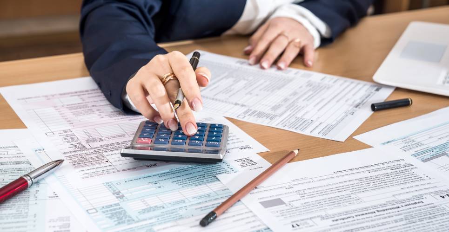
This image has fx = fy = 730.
> Report the point-to-point distance between the wooden pencil @ <247, 188> and the tax form @ <288, 97>.
~282mm
> Find the depth of the wooden pencil.
~820mm
> quick q: the point at <226, 98> under 500mm from the cam?
no
> Does the tax form @ <288, 97> appear closer to the camera than the calculator in this picture?
no
> Work out how far the calculator keypad is from the camera's viewpoint.
~900mm
> Looking at this photo, what's the depth of the point at <357, 178>?
~854mm
> depth of the point at <123, 173>
~861mm
